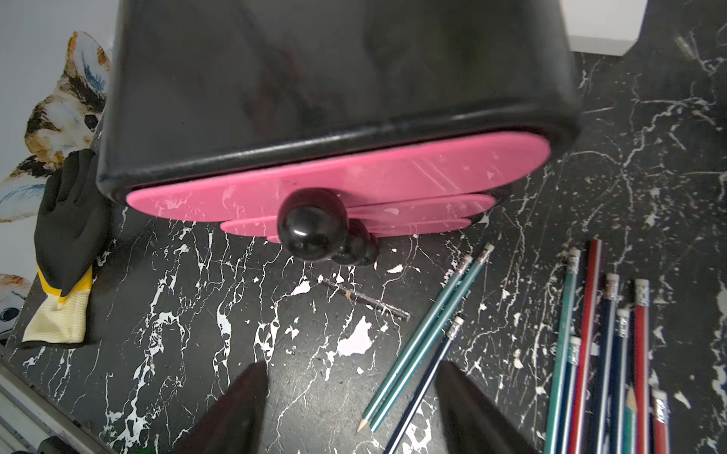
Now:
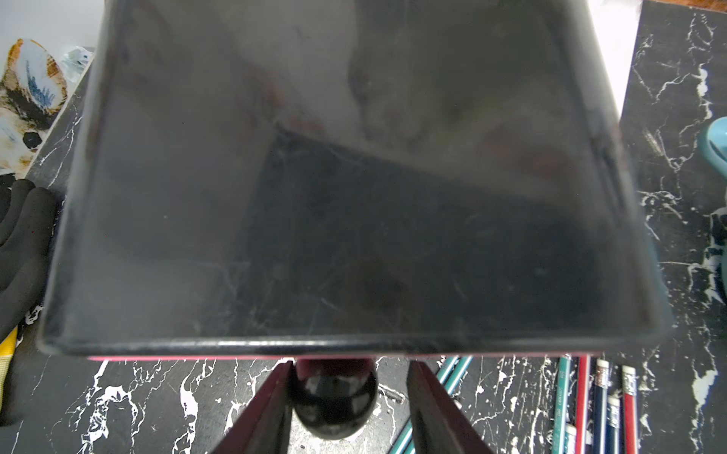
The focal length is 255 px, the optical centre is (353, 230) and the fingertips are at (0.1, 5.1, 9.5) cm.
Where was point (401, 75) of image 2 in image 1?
out of view
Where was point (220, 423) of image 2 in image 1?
[249, 340]
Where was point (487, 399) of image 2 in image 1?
[490, 315]
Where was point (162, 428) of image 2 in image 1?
[204, 345]
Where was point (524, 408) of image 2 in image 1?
[528, 323]
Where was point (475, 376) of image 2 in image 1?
[478, 294]
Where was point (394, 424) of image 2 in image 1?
[400, 339]
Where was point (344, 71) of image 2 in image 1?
out of view
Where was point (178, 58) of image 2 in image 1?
out of view
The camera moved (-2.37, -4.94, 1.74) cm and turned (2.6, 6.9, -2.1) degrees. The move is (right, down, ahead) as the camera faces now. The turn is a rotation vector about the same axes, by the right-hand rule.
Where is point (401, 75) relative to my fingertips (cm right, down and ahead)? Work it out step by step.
In image 1: out of view, so can't triangulate
Estimated depth ≈ 7.9 cm
Right of the camera ≈ 1.5 cm
Down from the camera ≈ -4.5 cm
Offset = (right, down, depth) − fingertips = (1.5, -4.5, 7.9) − (0.1, 5.1, 9.5) = (1.4, -9.6, -1.6) cm
If I closed now, would that point be between the fingertips? no
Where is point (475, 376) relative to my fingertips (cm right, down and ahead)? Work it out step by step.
In image 1: (478, 294)
Lens distortion: small, but non-square pixels can throw off triangulation
Estimated depth ≈ 21.9 cm
Right of the camera ≈ 10.6 cm
Down from the camera ≈ 11.7 cm
Offset = (right, down, depth) − fingertips = (10.6, 11.7, 21.9) − (0.1, 5.1, 9.5) = (10.5, 6.6, 12.4) cm
If I closed now, would that point be between the fingertips? no
